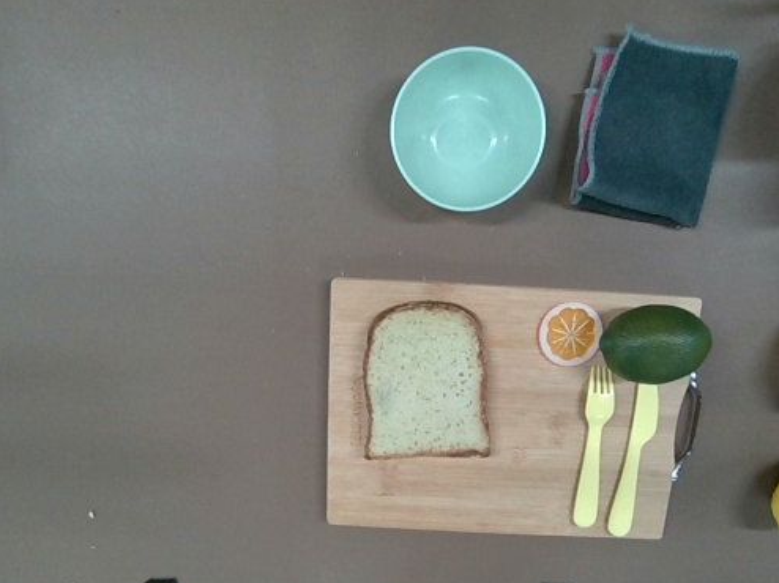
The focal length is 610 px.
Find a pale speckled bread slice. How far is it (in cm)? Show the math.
Pixel: (426, 382)
Opposite edges: (422, 301), (427, 455)
Apparent size = √((427 - 422)² + (455 - 301)²) = 154 px
Actual size ≈ 14.5 cm
Distance = focal length × actual size / apparent size = 610 × 14.5 / 154 = 57.4 cm
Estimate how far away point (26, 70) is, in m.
0.512
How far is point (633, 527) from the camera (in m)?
0.591
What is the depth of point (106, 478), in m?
0.602
